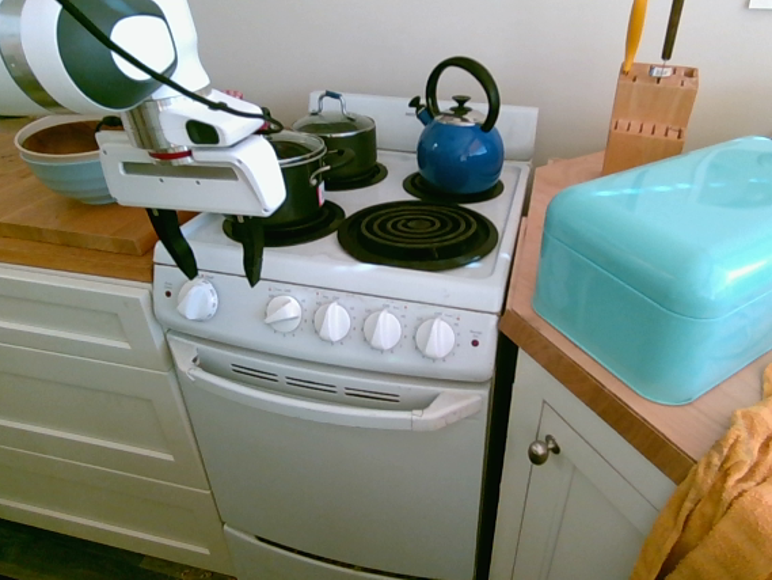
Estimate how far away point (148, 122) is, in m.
0.49
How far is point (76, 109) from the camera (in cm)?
41.1
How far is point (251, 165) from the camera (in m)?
0.51
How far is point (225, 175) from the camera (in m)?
0.53
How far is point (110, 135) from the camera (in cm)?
55.6
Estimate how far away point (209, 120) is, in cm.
48.5
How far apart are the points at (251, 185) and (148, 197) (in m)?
0.13
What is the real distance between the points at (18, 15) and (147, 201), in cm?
23.3
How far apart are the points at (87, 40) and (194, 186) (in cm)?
19.1
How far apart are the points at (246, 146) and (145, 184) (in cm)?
13.8
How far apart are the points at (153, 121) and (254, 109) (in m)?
0.09
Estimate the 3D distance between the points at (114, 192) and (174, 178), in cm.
8.7
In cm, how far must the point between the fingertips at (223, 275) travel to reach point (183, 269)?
4.5
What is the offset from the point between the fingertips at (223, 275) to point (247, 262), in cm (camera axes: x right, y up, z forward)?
4.1, 1.5, -3.6
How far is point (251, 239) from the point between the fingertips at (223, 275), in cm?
7.9
